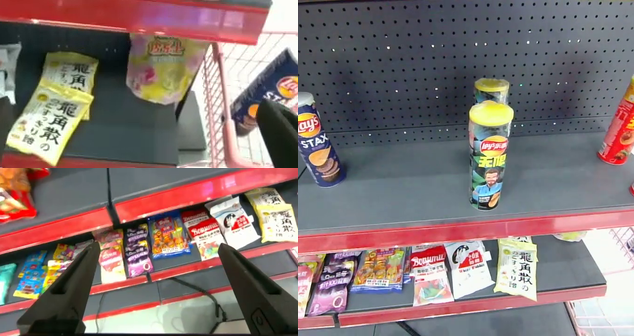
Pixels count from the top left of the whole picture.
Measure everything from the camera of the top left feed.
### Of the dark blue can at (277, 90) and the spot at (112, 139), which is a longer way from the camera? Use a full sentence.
Between the dark blue can at (277, 90) and the spot at (112, 139), the one lying at greater depth is the spot at (112, 139).

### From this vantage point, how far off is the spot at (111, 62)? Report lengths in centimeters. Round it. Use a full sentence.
From where the picture was taken, the spot at (111, 62) is about 83 centimeters away.

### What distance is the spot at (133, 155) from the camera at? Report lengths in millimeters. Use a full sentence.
The estimated depth of the spot at (133, 155) from the camera is 678 millimeters.

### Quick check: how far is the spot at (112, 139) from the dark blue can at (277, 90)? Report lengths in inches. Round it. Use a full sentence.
The distance of the spot at (112, 139) from the dark blue can at (277, 90) is about 13 inches.

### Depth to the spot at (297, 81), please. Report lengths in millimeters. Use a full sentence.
The camera sees the spot at (297, 81) at a depth of 523 millimeters.

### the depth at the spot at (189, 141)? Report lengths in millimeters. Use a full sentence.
The distance between the lens and the spot at (189, 141) is 1226 millimeters.

